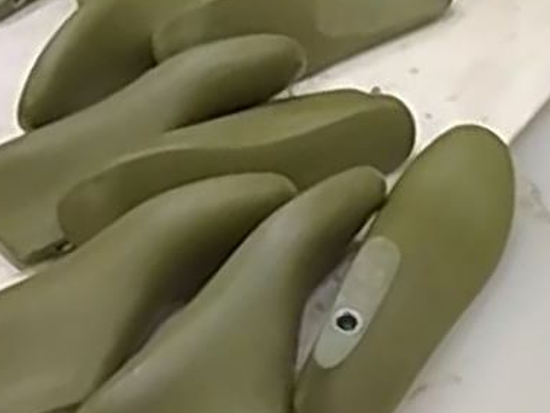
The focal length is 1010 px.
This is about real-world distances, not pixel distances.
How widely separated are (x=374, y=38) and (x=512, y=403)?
35.6cm

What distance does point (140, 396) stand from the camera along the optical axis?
56.8 centimetres

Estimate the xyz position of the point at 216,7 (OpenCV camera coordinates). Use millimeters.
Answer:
(-45, -151, 776)

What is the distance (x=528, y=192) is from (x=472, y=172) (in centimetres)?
7.2

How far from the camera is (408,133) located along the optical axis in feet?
2.38

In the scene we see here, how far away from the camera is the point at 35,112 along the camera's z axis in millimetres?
757

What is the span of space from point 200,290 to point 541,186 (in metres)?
0.26

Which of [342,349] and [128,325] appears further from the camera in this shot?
[128,325]

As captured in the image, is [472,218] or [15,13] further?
[15,13]

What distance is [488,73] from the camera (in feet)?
2.62

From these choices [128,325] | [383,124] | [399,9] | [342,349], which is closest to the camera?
[342,349]

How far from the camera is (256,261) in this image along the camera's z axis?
60.5 cm

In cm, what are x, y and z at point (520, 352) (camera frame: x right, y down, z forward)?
(15.3, 9.2, 62.2)

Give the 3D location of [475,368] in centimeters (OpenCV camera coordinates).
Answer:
(12.4, 10.1, 61.7)

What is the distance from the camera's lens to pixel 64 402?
600 mm

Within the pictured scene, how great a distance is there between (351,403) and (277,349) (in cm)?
5.3

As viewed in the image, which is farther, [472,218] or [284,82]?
[284,82]

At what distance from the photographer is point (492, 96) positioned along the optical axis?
0.78m

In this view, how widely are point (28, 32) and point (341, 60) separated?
295 millimetres

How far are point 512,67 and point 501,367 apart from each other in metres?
0.28

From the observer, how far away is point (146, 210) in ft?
2.08

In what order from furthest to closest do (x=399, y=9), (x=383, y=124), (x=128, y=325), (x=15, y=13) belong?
(x=15, y=13), (x=399, y=9), (x=383, y=124), (x=128, y=325)

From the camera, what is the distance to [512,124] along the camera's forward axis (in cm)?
75.4
